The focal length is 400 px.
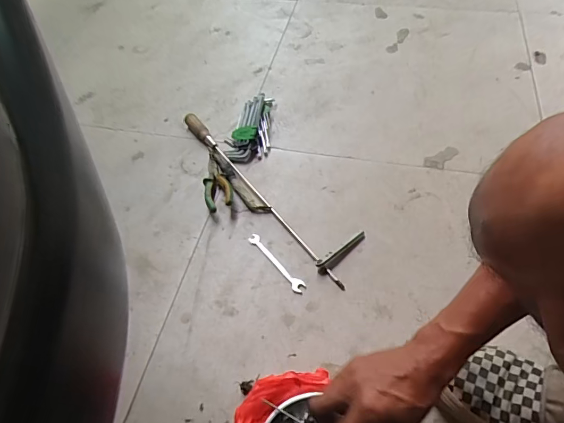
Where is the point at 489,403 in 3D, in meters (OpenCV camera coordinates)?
(0.246, 0.227, 0.479)

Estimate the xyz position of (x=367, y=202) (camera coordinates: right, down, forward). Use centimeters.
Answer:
(15.3, -1.7, 72.2)

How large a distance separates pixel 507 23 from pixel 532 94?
0.940 feet

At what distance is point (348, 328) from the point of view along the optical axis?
23.32 inches

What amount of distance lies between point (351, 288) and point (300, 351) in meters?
0.124

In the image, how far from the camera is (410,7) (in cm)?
105.8

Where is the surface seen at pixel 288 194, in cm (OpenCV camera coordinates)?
(1.3, -3.1, 73.9)

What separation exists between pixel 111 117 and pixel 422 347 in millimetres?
792

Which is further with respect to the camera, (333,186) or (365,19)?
(365,19)

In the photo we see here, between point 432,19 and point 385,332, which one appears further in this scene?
point 432,19

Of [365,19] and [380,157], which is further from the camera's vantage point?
[365,19]

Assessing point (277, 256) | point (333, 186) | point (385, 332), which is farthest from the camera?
point (333, 186)

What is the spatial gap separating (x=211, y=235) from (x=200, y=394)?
25.6cm

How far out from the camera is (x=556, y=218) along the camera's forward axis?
0.198 meters

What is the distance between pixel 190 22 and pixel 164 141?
1.526 ft

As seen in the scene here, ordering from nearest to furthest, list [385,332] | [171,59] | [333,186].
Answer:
[385,332] → [333,186] → [171,59]

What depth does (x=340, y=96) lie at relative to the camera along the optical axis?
0.902m

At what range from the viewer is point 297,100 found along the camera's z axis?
0.892 metres

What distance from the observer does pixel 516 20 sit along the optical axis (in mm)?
1025

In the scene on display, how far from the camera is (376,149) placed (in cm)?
79.0

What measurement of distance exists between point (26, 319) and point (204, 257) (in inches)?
17.40

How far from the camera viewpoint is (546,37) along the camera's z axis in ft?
3.153

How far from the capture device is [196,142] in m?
0.837
